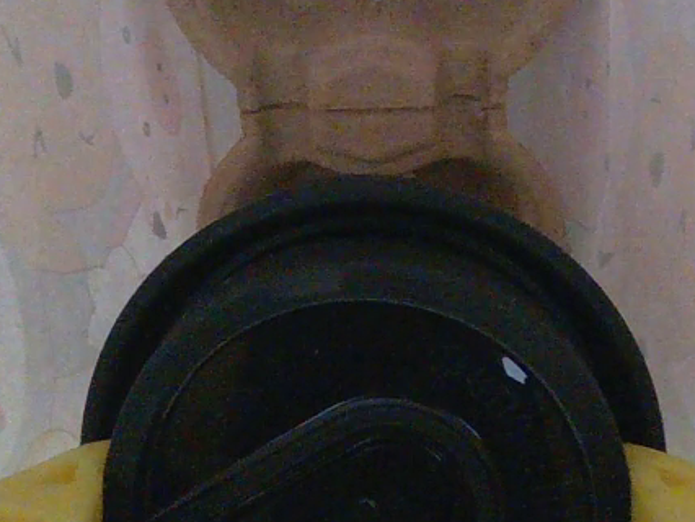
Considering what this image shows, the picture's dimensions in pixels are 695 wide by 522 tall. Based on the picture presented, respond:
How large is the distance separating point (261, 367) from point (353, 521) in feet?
0.077

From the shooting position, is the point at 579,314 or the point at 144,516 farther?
the point at 579,314

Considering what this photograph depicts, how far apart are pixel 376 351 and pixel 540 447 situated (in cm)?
2.4

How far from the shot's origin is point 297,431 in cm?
8.1

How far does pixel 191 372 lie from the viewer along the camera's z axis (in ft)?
0.269

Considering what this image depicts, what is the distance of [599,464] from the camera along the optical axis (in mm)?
78

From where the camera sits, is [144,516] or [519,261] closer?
[144,516]

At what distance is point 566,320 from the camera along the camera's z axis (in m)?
0.097

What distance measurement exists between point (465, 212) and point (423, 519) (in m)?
0.043

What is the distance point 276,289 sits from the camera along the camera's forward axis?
3.21 inches

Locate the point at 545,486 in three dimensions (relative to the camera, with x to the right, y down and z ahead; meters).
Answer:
(0.025, 0.028, 0.079)

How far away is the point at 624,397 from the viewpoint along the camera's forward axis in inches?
3.82

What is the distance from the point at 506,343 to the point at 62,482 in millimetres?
59

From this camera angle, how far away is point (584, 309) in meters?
0.096

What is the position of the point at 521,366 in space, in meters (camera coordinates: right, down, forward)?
(0.022, 0.013, 0.080)

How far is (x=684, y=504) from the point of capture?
72 millimetres

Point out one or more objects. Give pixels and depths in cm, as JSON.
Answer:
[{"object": "takeout coffee", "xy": [366, 460], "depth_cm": 8.2}]
